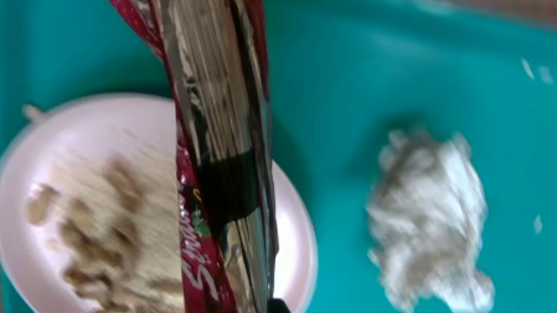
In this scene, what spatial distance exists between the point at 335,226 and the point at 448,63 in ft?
0.349

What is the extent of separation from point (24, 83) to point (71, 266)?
112 millimetres

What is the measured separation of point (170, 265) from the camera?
0.756 ft

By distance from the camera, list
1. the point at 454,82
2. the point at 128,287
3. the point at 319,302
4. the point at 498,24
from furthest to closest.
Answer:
the point at 319,302 → the point at 128,287 → the point at 454,82 → the point at 498,24

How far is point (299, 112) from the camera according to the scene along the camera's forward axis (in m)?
0.215

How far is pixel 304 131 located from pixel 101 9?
0.120 metres

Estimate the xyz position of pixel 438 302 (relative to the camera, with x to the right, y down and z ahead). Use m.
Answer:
(0.101, 0.092, 0.255)

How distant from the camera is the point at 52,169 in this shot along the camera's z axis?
0.220 metres

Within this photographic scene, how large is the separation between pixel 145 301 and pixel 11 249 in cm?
8.7

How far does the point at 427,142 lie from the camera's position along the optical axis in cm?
17.9

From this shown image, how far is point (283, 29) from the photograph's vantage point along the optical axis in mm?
200

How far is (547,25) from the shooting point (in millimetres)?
200

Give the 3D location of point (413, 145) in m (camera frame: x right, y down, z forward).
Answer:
(0.060, -0.005, 0.181)

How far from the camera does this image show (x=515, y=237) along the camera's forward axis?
0.237m

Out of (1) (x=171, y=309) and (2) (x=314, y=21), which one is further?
(1) (x=171, y=309)

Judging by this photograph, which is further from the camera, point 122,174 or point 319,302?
point 319,302

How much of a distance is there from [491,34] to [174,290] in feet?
0.706

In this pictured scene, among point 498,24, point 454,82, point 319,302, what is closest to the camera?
point 498,24

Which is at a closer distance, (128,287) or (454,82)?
(454,82)

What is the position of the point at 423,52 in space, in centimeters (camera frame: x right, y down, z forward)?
(7.1, -5.1, 20.3)

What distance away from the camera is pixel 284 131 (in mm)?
219

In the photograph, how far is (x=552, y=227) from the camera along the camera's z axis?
0.234m
